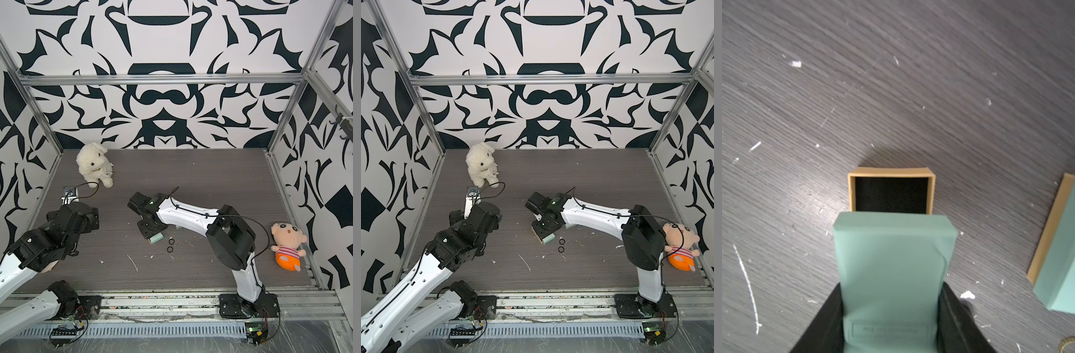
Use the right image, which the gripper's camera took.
Question: Which one is closer to the lens, the point at column 1037, row 315 or the mint lid at column 890, row 259, in this image? Answer in a sentence.
Answer: It's the mint lid at column 890, row 259.

Question: Along the viewing direction, how far away is the box at column 892, row 172? Tell me briefly.
Answer: Close to 0.126 meters.

Question: How far do you reckon the mint lid at column 890, row 259 is from the point at column 767, row 65? Answer in a sentence.
Answer: It's about 0.132 meters.

Question: In this picture, how far from the camera is the point at column 745, row 125? Answer in a sentence.
Answer: I'd say 0.131 meters.

Question: Is the point at column 974, row 239 farther from the camera than the point at column 891, row 14, or is it the other way around? Tell me briefly.
Answer: Probably the point at column 974, row 239.

